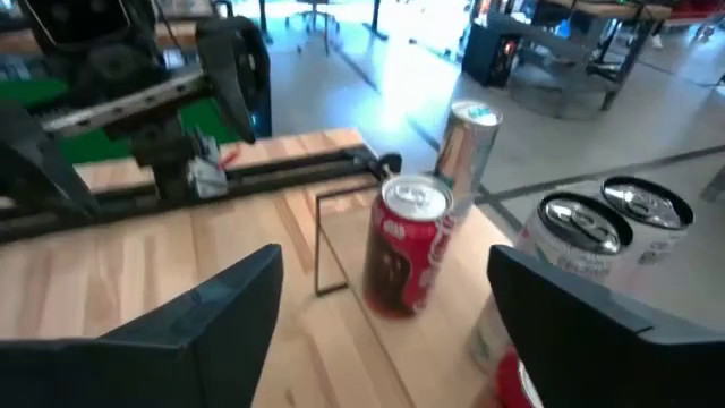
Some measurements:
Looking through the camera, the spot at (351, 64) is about 3.74 m away.
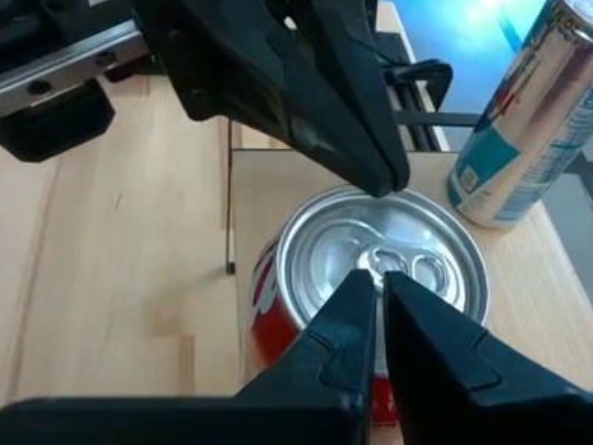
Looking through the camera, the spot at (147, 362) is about 0.37 m away.
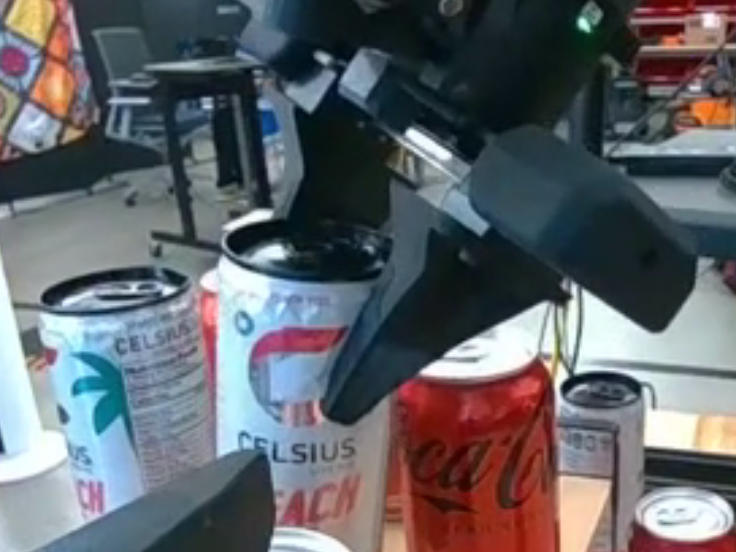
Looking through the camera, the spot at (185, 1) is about 4.38 m away.
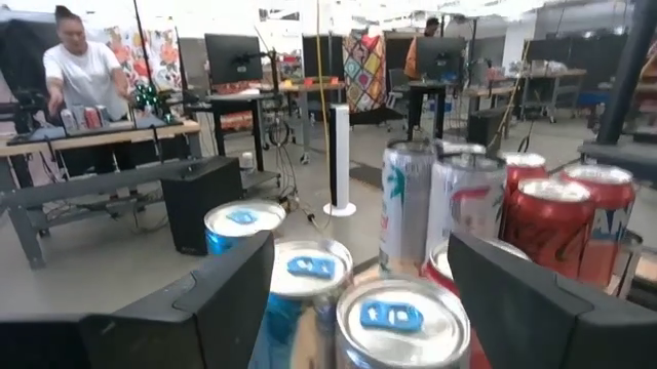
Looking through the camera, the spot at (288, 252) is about 0.18 m away.
